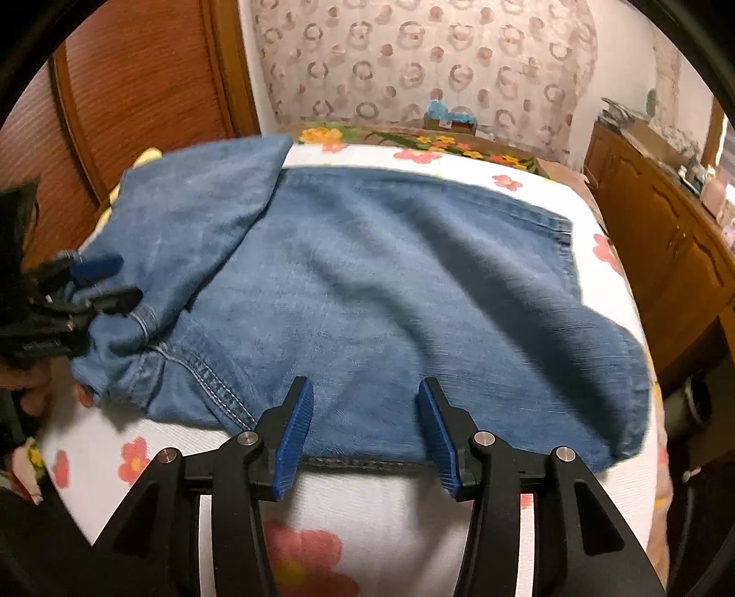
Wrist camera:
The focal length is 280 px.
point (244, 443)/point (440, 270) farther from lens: Point (440, 270).
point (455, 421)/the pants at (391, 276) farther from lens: The pants at (391, 276).
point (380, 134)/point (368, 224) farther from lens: Point (380, 134).
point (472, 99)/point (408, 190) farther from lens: Point (472, 99).
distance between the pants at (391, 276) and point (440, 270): 32 mm.
